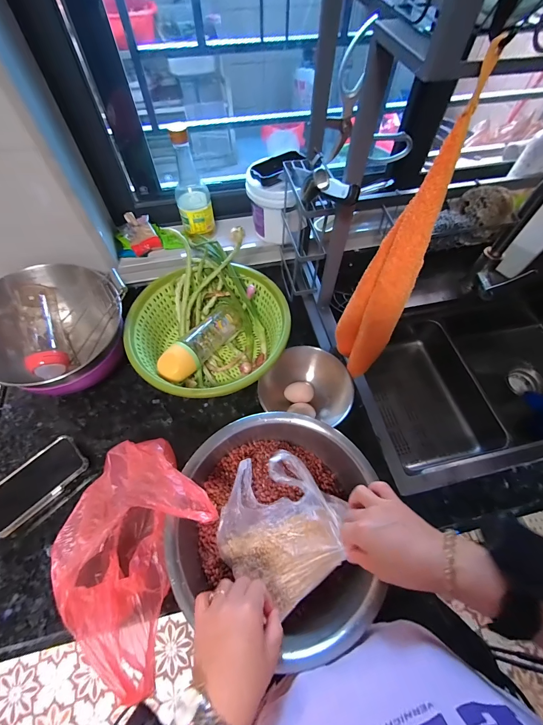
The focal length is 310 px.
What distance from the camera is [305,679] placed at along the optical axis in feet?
1.055

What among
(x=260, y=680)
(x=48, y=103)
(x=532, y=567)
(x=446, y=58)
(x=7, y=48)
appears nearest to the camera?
(x=446, y=58)

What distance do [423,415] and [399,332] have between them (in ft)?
0.805

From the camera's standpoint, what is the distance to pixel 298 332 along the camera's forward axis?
2.255 feet

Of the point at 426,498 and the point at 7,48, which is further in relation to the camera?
the point at 426,498

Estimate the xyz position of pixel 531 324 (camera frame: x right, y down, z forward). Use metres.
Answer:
(0.814, -0.118, 0.957)

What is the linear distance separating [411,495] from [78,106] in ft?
2.732

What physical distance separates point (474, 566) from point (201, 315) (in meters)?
0.578

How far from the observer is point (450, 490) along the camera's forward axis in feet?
1.684

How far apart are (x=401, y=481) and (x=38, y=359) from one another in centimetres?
64.9

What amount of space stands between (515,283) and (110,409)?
1.191 meters

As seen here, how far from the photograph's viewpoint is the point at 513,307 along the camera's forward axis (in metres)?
1.011

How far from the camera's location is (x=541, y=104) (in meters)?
0.925

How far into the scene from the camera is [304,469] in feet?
1.486

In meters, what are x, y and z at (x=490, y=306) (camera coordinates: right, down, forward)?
(0.767, -0.195, 1.074)

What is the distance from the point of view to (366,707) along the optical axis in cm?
24.8

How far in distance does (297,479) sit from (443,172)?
0.409 meters

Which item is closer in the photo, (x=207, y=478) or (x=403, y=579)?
(x=403, y=579)

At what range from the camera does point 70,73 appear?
455 mm

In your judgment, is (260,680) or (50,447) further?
(50,447)

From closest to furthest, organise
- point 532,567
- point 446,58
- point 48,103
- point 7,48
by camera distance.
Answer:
1. point 446,58
2. point 532,567
3. point 7,48
4. point 48,103

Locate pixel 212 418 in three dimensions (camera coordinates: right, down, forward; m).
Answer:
(-0.112, 0.105, 0.582)

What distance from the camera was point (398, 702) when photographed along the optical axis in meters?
0.239
